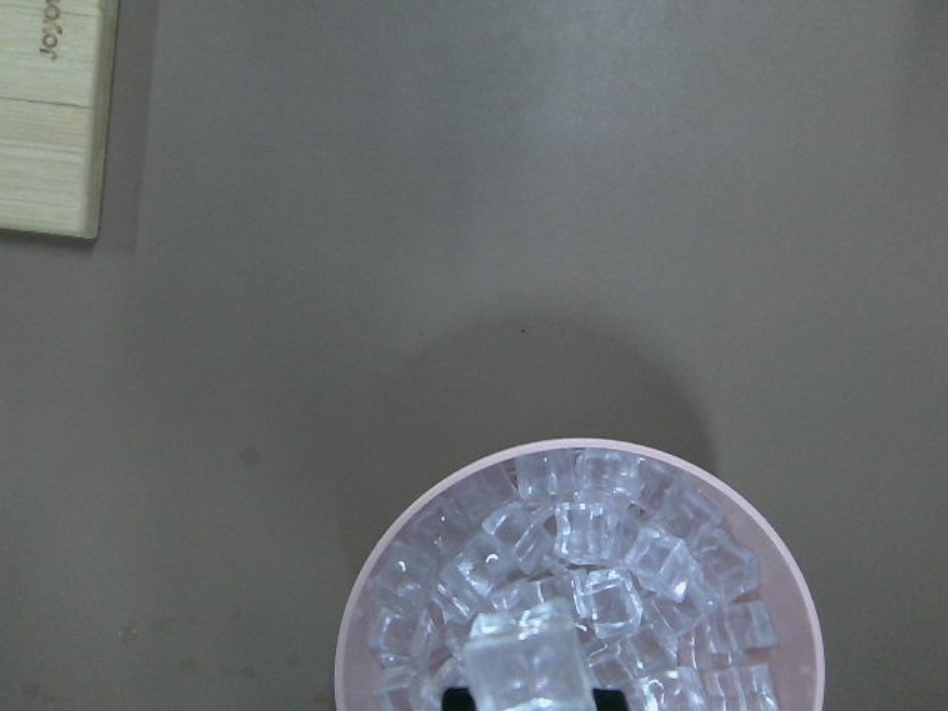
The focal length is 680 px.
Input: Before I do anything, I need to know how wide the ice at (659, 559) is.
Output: 2.7 cm
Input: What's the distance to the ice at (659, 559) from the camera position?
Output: 29.8 cm
